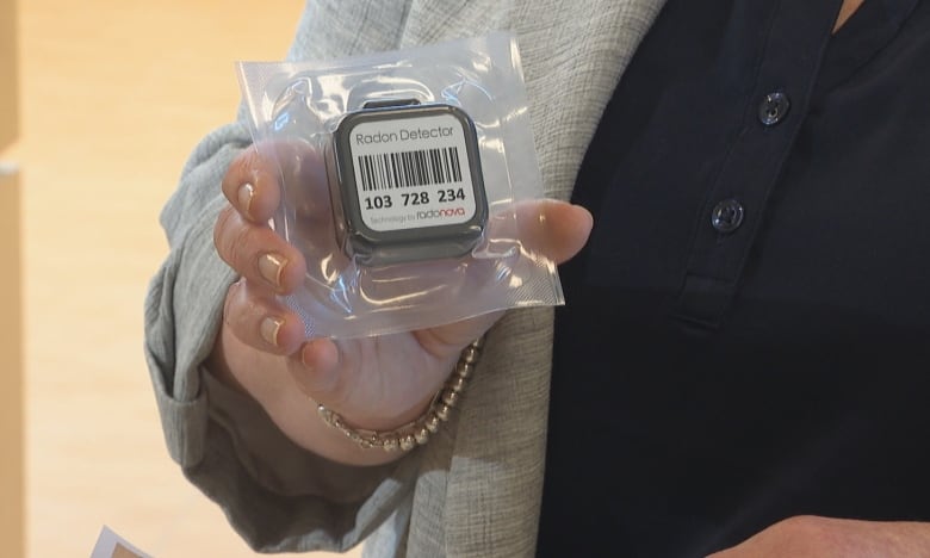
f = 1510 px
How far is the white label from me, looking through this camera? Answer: about 51.8cm
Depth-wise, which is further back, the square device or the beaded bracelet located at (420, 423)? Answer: the beaded bracelet
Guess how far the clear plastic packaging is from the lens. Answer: about 51.8cm
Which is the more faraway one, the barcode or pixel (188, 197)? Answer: pixel (188, 197)
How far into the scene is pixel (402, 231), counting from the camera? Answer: about 51.7cm
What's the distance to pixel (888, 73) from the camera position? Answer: about 54.9cm
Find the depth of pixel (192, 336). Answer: about 61.3cm
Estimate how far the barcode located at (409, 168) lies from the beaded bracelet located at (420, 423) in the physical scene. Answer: about 12.7cm
